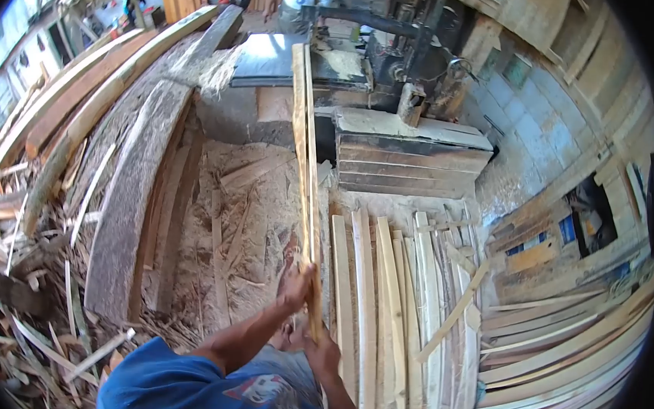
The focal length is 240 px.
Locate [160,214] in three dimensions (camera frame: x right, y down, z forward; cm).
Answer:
(-95.5, 5.9, 110.1)

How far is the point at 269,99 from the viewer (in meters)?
1.394

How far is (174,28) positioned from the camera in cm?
142.2

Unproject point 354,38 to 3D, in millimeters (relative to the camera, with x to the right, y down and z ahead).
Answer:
(228, -1233, 1418)

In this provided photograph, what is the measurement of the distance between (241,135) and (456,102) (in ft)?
5.174

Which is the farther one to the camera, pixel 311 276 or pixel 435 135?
pixel 435 135

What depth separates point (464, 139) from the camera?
135.4 cm

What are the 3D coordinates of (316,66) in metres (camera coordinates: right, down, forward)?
(-0.046, -0.814, 1.214)

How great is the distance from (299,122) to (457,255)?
60.64 inches

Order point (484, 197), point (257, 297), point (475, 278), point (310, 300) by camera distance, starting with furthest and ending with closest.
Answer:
1. point (484, 197)
2. point (475, 278)
3. point (257, 297)
4. point (310, 300)

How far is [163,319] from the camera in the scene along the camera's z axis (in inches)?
38.54

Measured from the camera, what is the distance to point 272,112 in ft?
4.669

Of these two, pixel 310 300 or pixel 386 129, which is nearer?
pixel 310 300

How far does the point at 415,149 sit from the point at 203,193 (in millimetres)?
1444

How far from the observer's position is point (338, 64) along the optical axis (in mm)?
1219

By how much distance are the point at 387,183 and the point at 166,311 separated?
173.5 cm

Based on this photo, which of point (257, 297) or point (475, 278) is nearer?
point (257, 297)

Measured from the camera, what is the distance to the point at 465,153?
1.380 metres

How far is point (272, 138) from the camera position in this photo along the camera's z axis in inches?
63.62

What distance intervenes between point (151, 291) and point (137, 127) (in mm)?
907

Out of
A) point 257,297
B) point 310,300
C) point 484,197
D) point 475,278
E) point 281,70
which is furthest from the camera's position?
point 484,197

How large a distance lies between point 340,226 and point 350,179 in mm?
345

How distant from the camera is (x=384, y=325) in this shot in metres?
1.419
